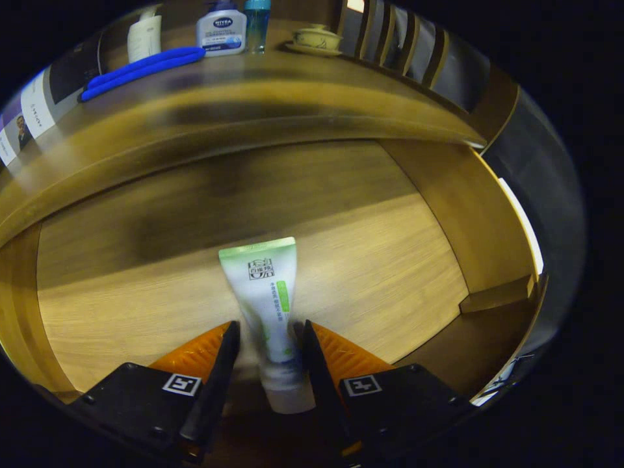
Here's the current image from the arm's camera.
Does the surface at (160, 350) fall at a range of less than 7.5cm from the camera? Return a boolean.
false
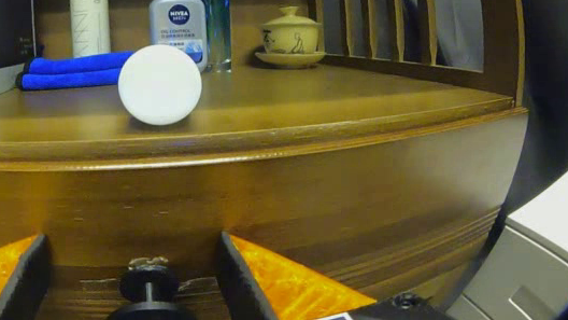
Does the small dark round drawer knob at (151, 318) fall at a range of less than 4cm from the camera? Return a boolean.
false
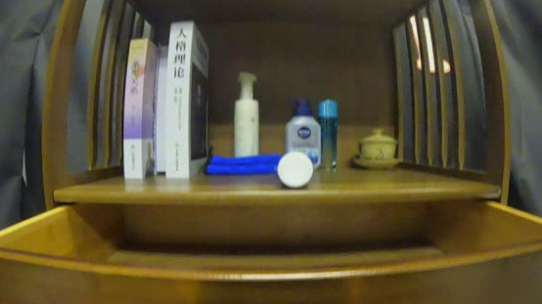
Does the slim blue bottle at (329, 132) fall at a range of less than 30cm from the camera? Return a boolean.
false
